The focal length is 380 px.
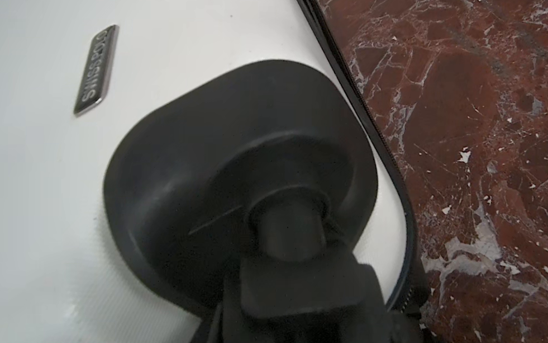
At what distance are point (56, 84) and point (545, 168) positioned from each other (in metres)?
0.336

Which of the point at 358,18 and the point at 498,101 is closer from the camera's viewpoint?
the point at 498,101

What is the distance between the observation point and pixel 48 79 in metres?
0.184

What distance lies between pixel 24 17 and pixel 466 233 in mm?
337

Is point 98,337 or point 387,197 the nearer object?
point 98,337

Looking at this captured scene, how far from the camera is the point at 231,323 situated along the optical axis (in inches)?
3.11

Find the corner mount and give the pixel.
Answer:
[239,170]

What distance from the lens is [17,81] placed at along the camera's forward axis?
201 mm

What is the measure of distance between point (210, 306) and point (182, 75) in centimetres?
7.6

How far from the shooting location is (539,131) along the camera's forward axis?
11.79 inches

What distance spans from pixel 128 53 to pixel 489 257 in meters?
0.271

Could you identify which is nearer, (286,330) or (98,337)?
(286,330)

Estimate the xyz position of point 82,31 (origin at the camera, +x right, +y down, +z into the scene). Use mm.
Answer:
(-100, -70, 202)

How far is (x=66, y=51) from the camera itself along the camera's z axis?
0.639 feet

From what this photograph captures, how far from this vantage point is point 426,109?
1.160 ft

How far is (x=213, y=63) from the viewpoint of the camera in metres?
0.140

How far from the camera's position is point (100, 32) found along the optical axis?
18.9 cm

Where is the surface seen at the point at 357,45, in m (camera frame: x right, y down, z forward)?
(0.101, -0.143, 0.432)
